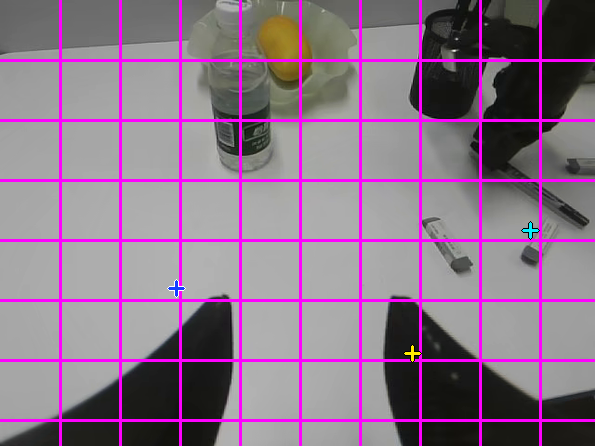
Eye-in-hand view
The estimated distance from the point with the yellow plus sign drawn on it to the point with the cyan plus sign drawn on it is 40.5 cm.
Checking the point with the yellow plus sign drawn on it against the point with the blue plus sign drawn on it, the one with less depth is the point with the yellow plus sign drawn on it.
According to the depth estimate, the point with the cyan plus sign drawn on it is 44.6 cm from the camera.
